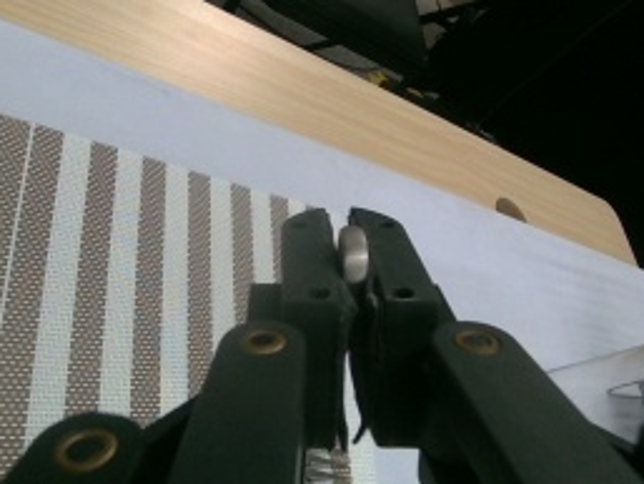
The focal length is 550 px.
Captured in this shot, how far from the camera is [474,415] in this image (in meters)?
0.062

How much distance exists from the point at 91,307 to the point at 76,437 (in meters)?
0.151

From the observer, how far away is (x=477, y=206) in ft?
1.363

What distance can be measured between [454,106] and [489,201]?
1.326 m

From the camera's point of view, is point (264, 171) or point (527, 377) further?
point (264, 171)

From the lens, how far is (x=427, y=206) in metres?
0.370

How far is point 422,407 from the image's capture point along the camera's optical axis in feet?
0.272

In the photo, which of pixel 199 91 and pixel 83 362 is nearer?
pixel 83 362

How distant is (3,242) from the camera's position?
7.24 inches

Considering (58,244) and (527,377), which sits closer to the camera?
(527,377)

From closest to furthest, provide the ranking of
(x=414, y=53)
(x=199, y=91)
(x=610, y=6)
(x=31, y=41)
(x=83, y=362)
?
(x=83, y=362)
(x=31, y=41)
(x=199, y=91)
(x=414, y=53)
(x=610, y=6)

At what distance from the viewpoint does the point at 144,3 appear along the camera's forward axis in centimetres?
30.2

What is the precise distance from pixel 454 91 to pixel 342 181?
1.493 metres

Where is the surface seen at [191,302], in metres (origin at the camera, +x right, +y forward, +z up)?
(-0.054, 0.224, -0.025)

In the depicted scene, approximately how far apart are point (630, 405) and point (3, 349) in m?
0.240

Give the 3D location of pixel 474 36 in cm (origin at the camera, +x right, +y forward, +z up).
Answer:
(44.3, 159.0, 60.0)

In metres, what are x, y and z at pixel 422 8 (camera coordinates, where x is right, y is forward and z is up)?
(0.337, 1.830, 0.789)

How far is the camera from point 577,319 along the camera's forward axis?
1.464ft

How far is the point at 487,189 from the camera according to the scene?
1.570 feet

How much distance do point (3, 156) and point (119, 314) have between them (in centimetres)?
7.4

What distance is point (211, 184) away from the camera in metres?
0.256

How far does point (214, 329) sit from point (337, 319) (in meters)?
0.155

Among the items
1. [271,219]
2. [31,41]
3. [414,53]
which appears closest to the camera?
[31,41]
